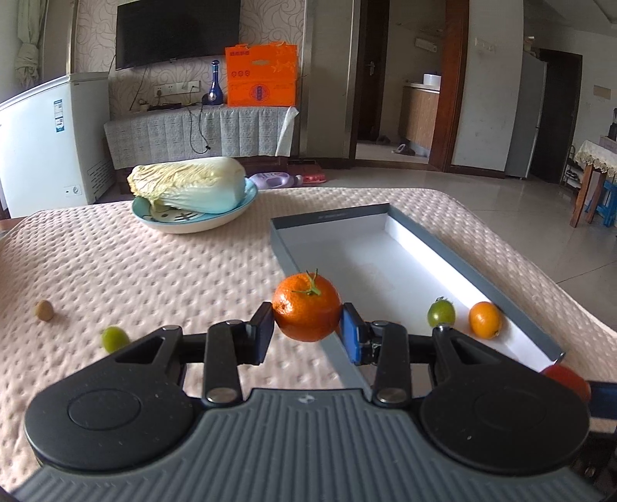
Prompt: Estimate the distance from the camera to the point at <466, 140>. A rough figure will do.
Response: 2.3 m

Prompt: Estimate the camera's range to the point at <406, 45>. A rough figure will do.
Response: 2.8 m

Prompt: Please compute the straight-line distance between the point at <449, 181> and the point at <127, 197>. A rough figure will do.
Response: 2.5 m

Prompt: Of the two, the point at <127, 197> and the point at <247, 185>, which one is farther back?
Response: the point at <127, 197>

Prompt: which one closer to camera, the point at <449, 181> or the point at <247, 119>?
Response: the point at <247, 119>

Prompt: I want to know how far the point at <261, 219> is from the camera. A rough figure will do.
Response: 0.4 m

